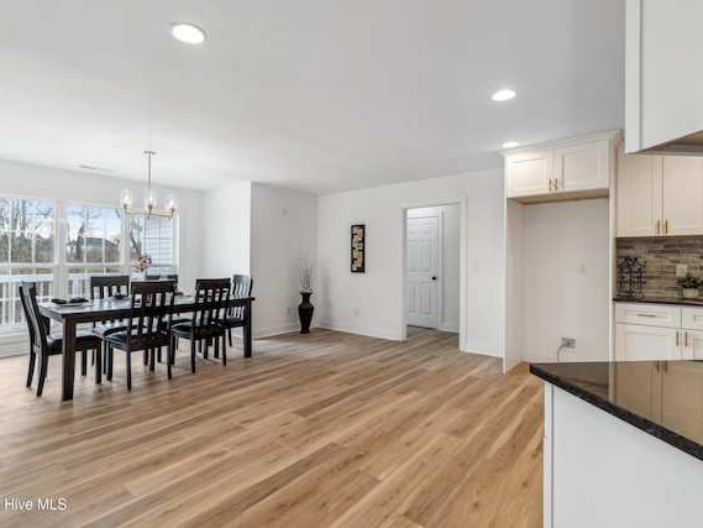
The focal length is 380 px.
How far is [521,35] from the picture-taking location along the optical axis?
205 cm

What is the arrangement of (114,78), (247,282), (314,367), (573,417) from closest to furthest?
(573,417) < (114,78) < (314,367) < (247,282)

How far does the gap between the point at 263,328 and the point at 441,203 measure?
3363 mm

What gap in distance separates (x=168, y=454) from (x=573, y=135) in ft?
14.0

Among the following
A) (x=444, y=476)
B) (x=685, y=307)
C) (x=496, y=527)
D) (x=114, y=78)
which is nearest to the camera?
(x=496, y=527)

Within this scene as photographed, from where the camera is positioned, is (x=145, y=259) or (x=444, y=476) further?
(x=145, y=259)

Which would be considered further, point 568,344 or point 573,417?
point 568,344

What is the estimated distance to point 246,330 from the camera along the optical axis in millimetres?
4817

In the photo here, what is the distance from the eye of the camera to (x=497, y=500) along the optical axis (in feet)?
6.49

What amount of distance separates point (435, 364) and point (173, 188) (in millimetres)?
4982

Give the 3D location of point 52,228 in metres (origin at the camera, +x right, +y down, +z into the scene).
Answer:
(-4.06, -0.48, 5.10)

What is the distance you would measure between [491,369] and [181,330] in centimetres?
357

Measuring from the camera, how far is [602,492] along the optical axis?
1.05 metres

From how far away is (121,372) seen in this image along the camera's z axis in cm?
412

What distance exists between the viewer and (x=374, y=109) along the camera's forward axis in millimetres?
3077

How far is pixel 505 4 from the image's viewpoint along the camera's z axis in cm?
181

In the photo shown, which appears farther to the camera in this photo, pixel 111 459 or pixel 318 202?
pixel 318 202

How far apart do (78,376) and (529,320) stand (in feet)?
16.8

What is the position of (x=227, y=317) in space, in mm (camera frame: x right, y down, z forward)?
(-1611, 694, 4914)

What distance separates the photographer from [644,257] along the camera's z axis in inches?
149

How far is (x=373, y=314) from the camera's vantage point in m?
6.23

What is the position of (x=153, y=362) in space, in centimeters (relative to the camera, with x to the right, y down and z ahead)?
(-220, 110, 418)

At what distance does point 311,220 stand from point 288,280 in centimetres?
121
